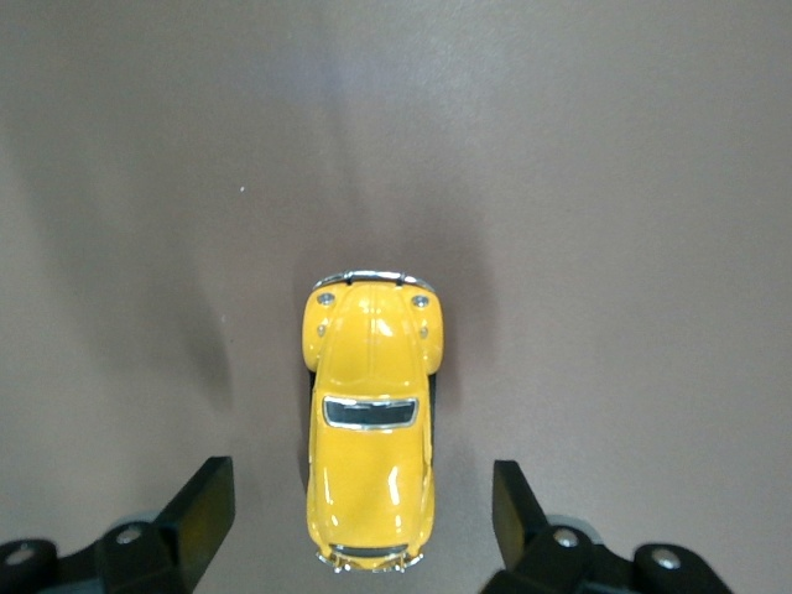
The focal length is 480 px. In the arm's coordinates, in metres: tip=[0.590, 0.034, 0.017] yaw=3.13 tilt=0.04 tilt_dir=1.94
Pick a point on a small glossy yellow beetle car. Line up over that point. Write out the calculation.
Small glossy yellow beetle car: pixel (370, 427)
Going straight down, the gripper lands at: (367, 473)
Gap right in the image ≈ 0.002 m
Gap up in the image ≈ 0.023 m
Image right, in the arm's axes = (cos(yaw), sin(yaw)) = (cos(3.13), sin(3.13)) = (-1.000, 0.012)
Image up, in the arm's axes = (-sin(yaw), cos(yaw)) = (-0.012, -1.000)
Move = gap right * image right + gap up * image up = 0.002 * (-1.000, 0.012) + 0.023 * (-0.012, -1.000) = (-0.002, -0.023) m
New position = tip + move = (0.590, 0.034) + (-0.002, -0.023) = (0.588, 0.011) m
Length of the move = sqrt((-0.002)^2 + (-0.023)^2) = 0.023 m
Lined up before moving (within 0.02 m)? 0.023 >= 0.02, so no
